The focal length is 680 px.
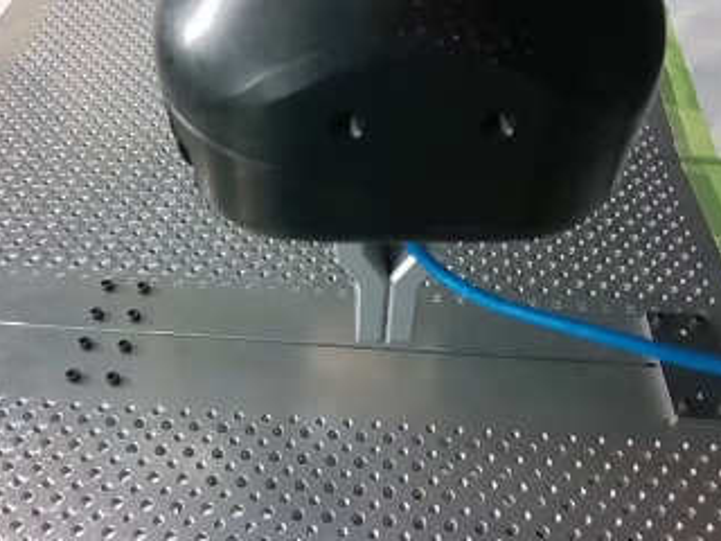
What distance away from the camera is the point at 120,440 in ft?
1.56

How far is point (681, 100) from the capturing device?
790mm

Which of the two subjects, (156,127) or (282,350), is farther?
(156,127)

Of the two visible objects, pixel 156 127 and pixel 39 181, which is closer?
pixel 39 181

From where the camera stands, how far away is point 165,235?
0.61 m

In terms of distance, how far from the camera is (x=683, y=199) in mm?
677

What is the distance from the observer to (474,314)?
1.860ft

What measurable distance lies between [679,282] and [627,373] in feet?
0.39

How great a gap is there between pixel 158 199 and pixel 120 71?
0.23 m

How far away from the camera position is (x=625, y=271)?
60.8 cm

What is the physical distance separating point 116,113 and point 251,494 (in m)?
0.46

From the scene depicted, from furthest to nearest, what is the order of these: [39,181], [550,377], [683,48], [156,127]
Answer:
[683,48]
[156,127]
[39,181]
[550,377]

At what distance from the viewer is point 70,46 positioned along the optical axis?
0.81 m

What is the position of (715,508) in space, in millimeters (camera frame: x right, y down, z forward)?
(237, 159, 464)

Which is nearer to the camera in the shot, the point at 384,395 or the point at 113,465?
the point at 113,465

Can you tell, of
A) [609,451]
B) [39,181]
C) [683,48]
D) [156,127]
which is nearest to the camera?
[609,451]

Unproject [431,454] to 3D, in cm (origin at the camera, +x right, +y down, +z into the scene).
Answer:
(5.0, 13.0, 48.4)

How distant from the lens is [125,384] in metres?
0.51

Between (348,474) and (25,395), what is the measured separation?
244 mm

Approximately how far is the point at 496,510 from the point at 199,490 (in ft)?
0.66

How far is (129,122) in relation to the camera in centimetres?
72.0

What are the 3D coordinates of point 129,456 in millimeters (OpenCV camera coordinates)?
(-160, 129, 467)

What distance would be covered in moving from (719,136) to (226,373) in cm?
58.0
